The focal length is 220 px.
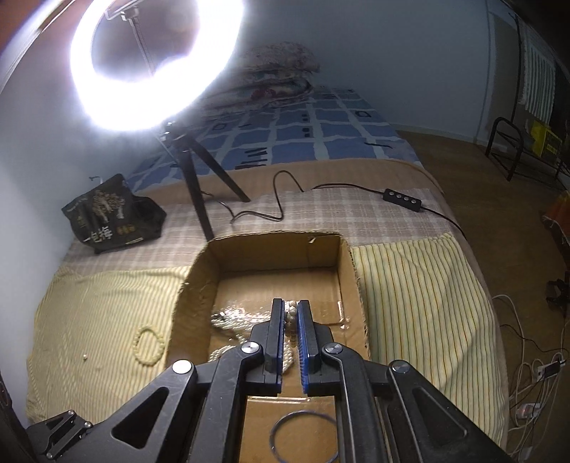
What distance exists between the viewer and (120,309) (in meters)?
0.277

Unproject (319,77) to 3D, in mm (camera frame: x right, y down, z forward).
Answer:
(212, -1096, 1095)

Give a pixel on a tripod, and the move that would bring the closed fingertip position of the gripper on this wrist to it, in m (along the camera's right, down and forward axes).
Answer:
(188, 177), offset (-0.149, -0.142, 0.167)

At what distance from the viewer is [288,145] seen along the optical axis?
565 millimetres

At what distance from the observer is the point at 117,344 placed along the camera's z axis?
236 mm

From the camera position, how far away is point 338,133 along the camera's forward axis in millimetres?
592

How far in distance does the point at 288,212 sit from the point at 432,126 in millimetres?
1675

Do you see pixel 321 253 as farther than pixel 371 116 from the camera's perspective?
No

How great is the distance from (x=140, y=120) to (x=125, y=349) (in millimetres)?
328

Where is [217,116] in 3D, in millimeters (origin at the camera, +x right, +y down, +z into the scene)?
(-333, -631, 882)

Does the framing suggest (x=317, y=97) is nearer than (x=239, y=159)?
No

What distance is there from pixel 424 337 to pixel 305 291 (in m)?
0.155

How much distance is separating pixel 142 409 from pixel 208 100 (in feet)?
3.664

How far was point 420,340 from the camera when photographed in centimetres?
19.5

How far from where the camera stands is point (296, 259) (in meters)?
0.267

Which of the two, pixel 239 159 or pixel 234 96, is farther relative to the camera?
pixel 234 96

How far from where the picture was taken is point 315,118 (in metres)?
0.706

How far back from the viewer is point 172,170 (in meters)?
0.585
